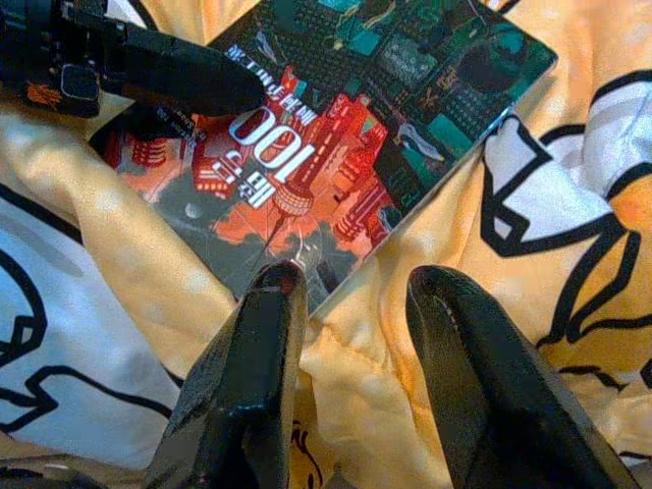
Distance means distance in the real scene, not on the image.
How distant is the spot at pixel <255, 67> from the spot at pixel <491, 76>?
About 11.9 cm.

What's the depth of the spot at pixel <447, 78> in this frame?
It's about 20.3 cm away.

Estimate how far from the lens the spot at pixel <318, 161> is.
I'd say 19.7 cm.

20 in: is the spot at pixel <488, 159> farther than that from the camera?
no

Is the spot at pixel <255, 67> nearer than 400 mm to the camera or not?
yes

